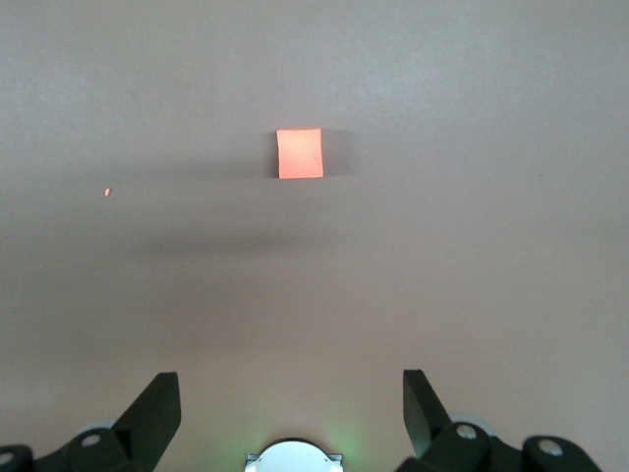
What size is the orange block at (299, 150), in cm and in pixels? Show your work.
Actual size ≈ 6.5 cm
Opposite edges: (299, 129), (301, 177)
Size in pixels = √((301 - 299)² + (177 - 129)²) = 48 px
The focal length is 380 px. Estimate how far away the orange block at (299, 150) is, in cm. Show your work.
Depth = focal length · actual size / size in pixels = 380 · 6.5 / 48 = 51.5 cm
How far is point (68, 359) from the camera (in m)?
0.671
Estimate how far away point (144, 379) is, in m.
0.682
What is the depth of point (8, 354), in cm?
66.8
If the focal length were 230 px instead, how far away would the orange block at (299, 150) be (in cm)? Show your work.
Depth = focal length · actual size / size in pixels = 230 · 6.5 / 48 = 31.1 cm
